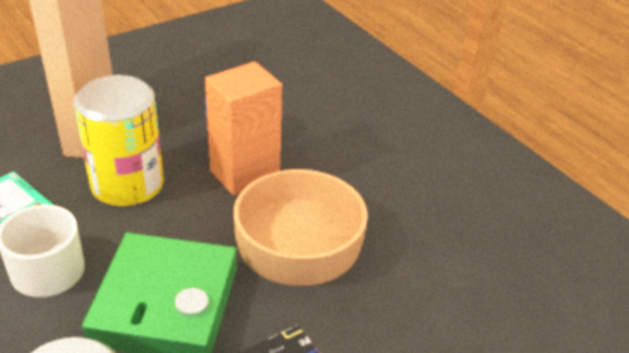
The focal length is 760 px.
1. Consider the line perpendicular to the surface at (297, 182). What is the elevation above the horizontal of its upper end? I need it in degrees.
2
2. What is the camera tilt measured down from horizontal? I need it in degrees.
39
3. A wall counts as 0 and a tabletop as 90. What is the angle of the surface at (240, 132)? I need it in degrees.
0
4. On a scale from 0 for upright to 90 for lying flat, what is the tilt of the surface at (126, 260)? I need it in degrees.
90
